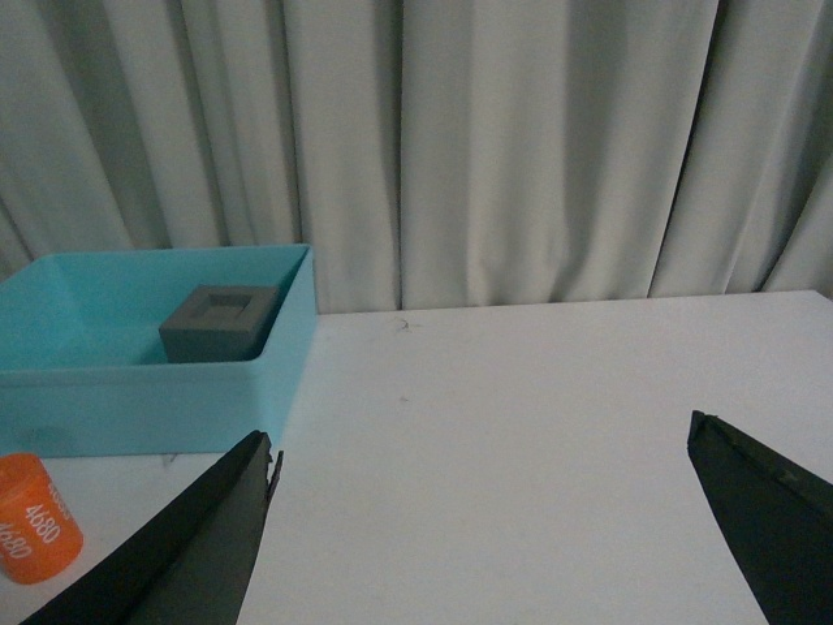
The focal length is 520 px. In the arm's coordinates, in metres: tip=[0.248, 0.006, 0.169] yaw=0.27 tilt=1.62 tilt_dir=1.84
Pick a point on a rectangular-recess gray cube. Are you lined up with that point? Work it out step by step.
Rectangular-recess gray cube: pixel (221, 324)
Where the gripper would land if it went straight down: below the picture
Offset right in the picture: about -0.202 m
Offset up in the picture: about 0.351 m
Picture right, in the arm's axes = (cos(yaw), sin(yaw)) = (cos(0.27), sin(0.27)) = (0.964, 0.267)
Picture up, in the arm's axes = (-sin(yaw), cos(yaw)) = (-0.267, 0.964)
Move = offset right * picture right + offset up * picture up = -0.202 * (0.964, 0.267) + 0.351 * (-0.267, 0.964) = (-0.288, 0.284) m
Target = tip + move = (0.248, 0.006) + (-0.288, 0.284) = (-0.040, 0.290) m
Distance to move = sqrt((-0.288)^2 + 0.284^2) = 0.404 m
Lined up (within 0.02 m)? 0.404 >= 0.02, so no
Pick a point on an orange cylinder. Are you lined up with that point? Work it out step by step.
Orange cylinder: pixel (42, 539)
Where the gripper would land if it went straight down: below the picture
Offset right in the picture: about -0.272 m
Offset up in the picture: about 0.158 m
Picture right, in the arm's axes = (cos(yaw), sin(yaw)) = (cos(0.27), sin(0.27)) = (0.964, 0.267)
Picture up, in the arm's axes = (-sin(yaw), cos(yaw)) = (-0.267, 0.964)
Move = offset right * picture right + offset up * picture up = -0.272 * (0.964, 0.267) + 0.158 * (-0.267, 0.964) = (-0.304, 0.080) m
Target = tip + move = (0.248, 0.006) + (-0.304, 0.080) = (-0.056, 0.086) m
Distance to move = sqrt((-0.304)^2 + 0.080^2) = 0.314 m
Lined up (within 0.02 m)? 0.314 >= 0.02, so no
